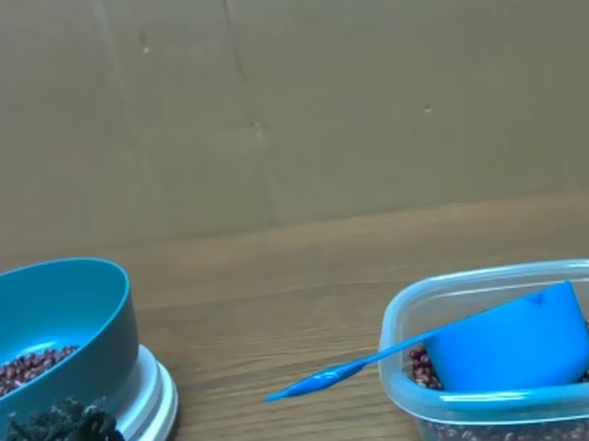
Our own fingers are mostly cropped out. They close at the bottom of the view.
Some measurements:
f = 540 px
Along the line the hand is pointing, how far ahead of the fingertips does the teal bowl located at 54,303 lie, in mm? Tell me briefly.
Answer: 262 millimetres from the fingertips.
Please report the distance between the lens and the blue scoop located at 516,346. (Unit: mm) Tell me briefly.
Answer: Looks like 261 millimetres.
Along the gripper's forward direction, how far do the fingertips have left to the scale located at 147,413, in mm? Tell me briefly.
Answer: 185 millimetres in the pointing direction.
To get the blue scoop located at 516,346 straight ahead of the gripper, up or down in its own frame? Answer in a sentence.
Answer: It's down in the gripper's frame.
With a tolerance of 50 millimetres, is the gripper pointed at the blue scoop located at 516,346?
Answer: Nope
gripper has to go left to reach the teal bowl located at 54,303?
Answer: Yep
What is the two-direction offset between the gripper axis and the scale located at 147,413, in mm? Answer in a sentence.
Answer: The alignment correction needed for the scale located at 147,413 in the gripper's own frame is 142 millimetres to the left and 170 millimetres down.
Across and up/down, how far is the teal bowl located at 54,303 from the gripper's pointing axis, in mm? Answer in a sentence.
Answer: It's 235 millimetres to the left and 139 millimetres down in the gripper's frame.
